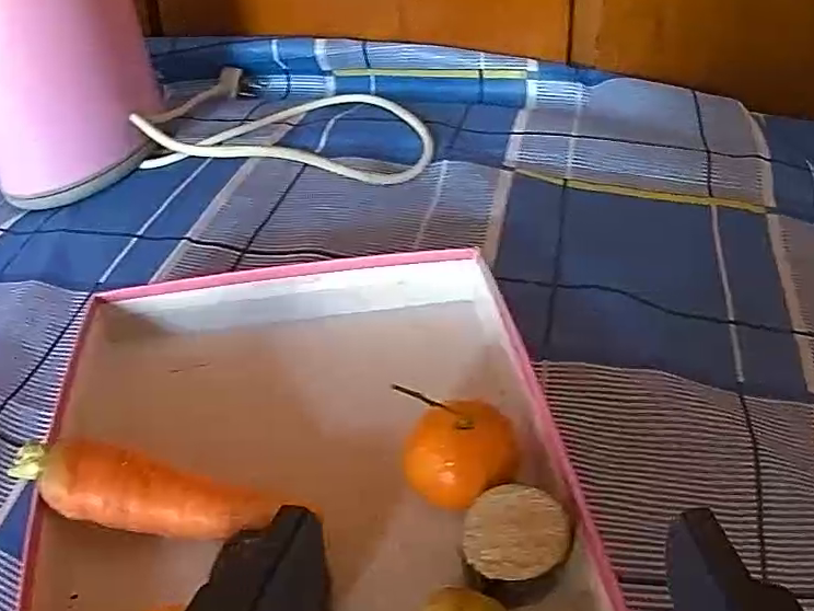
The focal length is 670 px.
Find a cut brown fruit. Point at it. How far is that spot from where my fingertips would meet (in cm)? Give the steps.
Where the fingertips would meet: pixel (491, 514), depth ≈ 13.1 cm
Cut brown fruit: pixel (518, 543), depth ≈ 20.5 cm
Forward = object depth - fingertip depth = 20.5 - 13.1 = 7.4 cm
Right of the fingertips ≈ 0.8 cm
Down from the fingertips ≈ 2.9 cm
Total distance = √(forward² + right² + down²) = √(7.4² + 0.8² + 2.9²) = 8.0 cm
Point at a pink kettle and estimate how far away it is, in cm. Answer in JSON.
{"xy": [34, 32], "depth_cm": 32.4}
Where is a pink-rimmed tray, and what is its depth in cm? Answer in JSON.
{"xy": [614, 596], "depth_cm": 19.0}
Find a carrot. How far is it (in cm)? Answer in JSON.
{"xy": [138, 488], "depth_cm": 20.1}
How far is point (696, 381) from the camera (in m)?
0.301
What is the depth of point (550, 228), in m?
0.379
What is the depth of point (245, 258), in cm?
35.4
